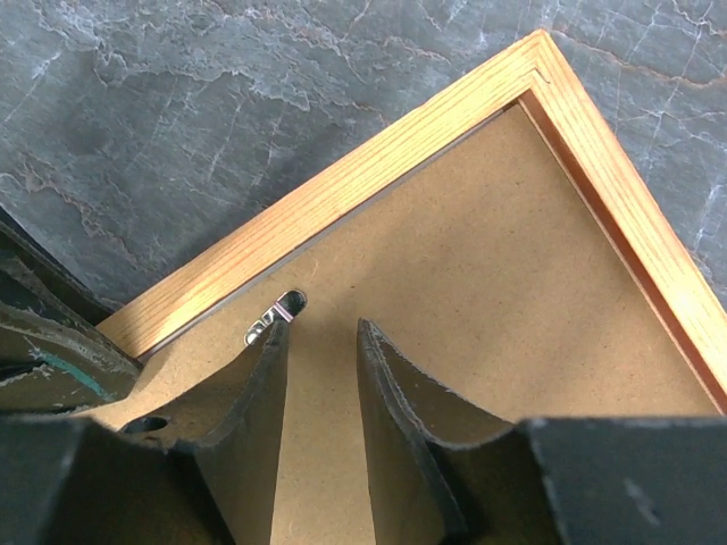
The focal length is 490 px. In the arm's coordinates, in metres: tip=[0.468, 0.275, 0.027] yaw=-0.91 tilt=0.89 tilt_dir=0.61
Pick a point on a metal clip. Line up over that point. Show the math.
Metal clip: pixel (283, 307)
Going straight down, the gripper lands at: (319, 328)
Gap right in the picture ≈ -0.011 m
Gap up in the picture ≈ 0.007 m
Picture right, in the arm's axes = (cos(yaw), sin(yaw)) = (cos(-0.91), sin(-0.91)) = (0.614, -0.790)
Picture up, in the arm's axes = (-sin(yaw), cos(yaw)) = (0.790, 0.614)
Move = gap right × picture right + gap up × picture up = -0.011 × (0.614, -0.790) + 0.007 × (0.790, 0.614) = (-0.001, 0.013) m
New position = tip + move = (0.468, 0.275) + (-0.001, 0.013) = (0.467, 0.288) m
Length of the move = √((-0.001)² + 0.013²) = 0.013 m
Lined up already (within 0.02 m)? 0.013 < 0.02, so yes
